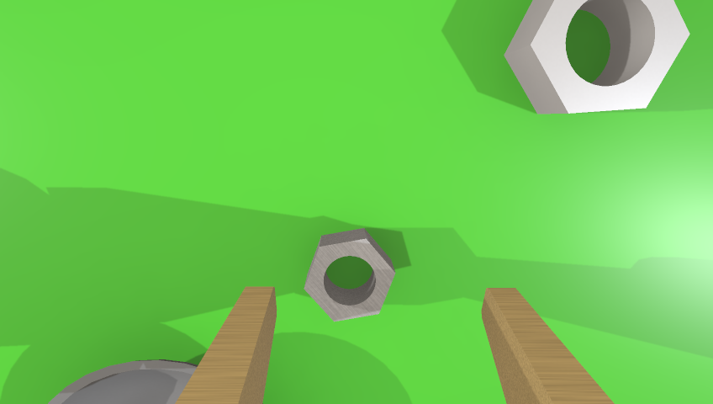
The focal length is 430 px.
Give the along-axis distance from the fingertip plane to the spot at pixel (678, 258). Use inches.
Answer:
About 1.0 inches.
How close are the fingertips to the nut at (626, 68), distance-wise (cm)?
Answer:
About 10.0 centimeters.
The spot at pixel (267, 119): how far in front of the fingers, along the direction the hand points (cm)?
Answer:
About 4.0 centimeters.
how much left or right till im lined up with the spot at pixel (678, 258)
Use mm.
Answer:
Right 108 millimeters.
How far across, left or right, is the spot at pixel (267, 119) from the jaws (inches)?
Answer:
Left 1.4 inches.
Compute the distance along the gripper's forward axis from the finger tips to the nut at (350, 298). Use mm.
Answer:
About 14 millimeters.
